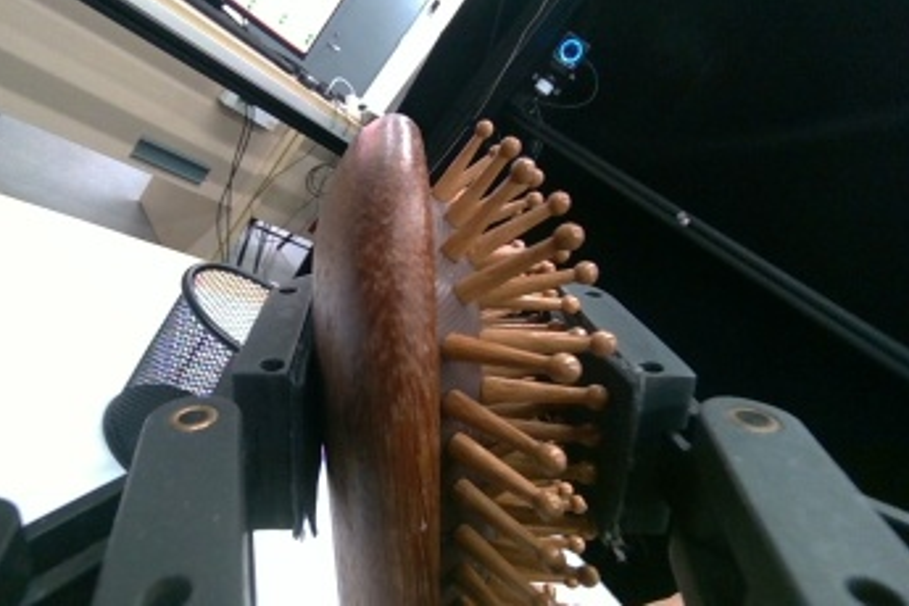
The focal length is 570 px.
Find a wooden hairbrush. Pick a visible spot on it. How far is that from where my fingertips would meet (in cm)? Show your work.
Where the fingertips would meet: pixel (424, 327), depth ≈ 11.4 cm
Wooden hairbrush: pixel (425, 538), depth ≈ 7.4 cm
Ahead = object depth - fingertip depth = 7.4 - 11.4 = -4.0 cm
Right of the fingertips ≈ -0.3 cm
Down from the fingertips ≈ 2.5 cm
Total distance = √(ahead² + right² + down²) = √((-4.0)² + (-0.3)² + 2.5²) = 4.7 cm
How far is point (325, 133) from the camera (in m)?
1.364
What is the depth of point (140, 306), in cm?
42.4
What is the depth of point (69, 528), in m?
0.066
